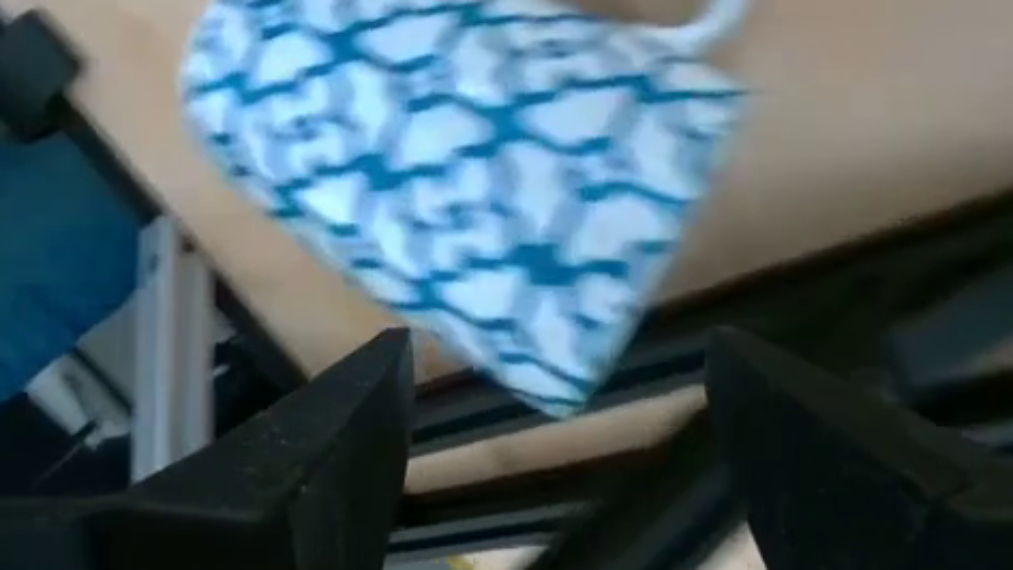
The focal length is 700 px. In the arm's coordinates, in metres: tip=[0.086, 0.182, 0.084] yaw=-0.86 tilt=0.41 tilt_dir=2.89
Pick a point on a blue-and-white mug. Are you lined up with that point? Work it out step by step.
Blue-and-white mug: at (463, 196)
Going straight down, the gripper lands at: (598, 278)
Offset right in the picture ≈ -0.028 m
Offset up in the picture ≈ 0.009 m
Picture right, in the arm's axes = (cos(yaw), sin(yaw)) = (cos(-0.86), sin(-0.86)) = (0.652, -0.758)
Picture up, in the arm's axes = (-sin(yaw), cos(yaw)) = (0.758, 0.652)
Move = offset right · picture right + offset up · picture up = -0.028 · (0.652, -0.758) + 0.009 · (0.758, 0.652) = (-0.011, 0.027) m
Goal = tip + move = (0.086, 0.182) + (-0.011, 0.027) = (0.075, 0.209) m
Distance to move = √((-0.011)² + 0.027²) = 0.029 m
Lined up (within 0.02 m)? 0.029 ≥ 0.02, so no
